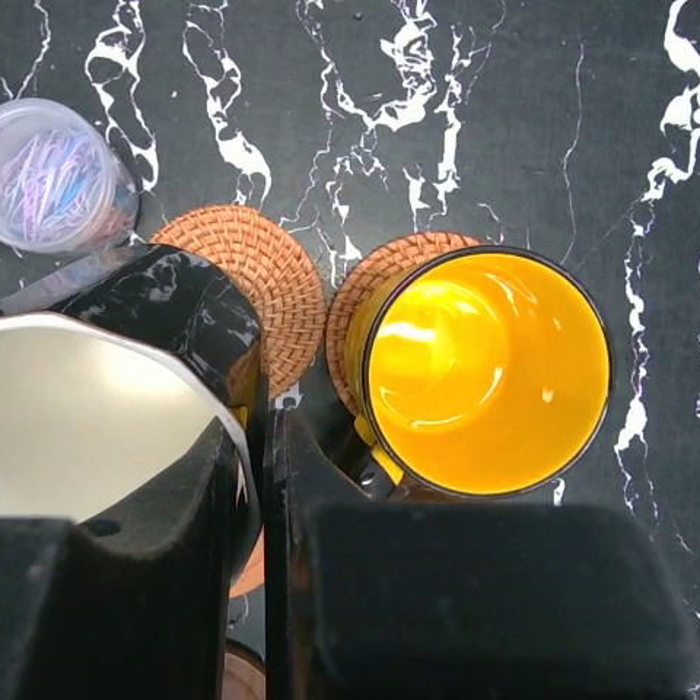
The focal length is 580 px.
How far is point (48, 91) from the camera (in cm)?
27.4
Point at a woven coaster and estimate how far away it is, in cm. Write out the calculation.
Position in the image: (264, 261)
Opposite edges: (200, 209), (313, 357)
Span in the image = √((313 - 200)² + (357 - 209)²) = 186 px
Actual span ≈ 9.0 cm
Distance = focal length · actual span / span in the image = 580 · 9.0 / 186 = 28.1 cm
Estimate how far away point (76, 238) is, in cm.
23.3
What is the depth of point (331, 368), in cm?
28.4
